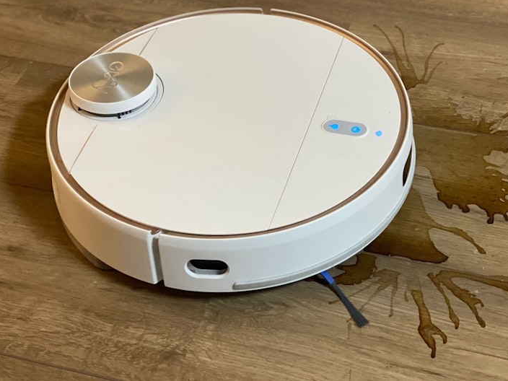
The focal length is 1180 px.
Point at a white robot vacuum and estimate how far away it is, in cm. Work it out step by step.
Pixel: (231, 150)
Edge pixels: (52, 167), (410, 133)
Apparent size = √((410 - 52)² + (167 - 133)²) = 360 px
True size ≈ 34.5 cm
Depth = focal length × true size / apparent size = 1180 × 34.5 / 360 = 113.1 cm
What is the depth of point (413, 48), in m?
1.38
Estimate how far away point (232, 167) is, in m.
1.11
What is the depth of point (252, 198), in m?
1.09
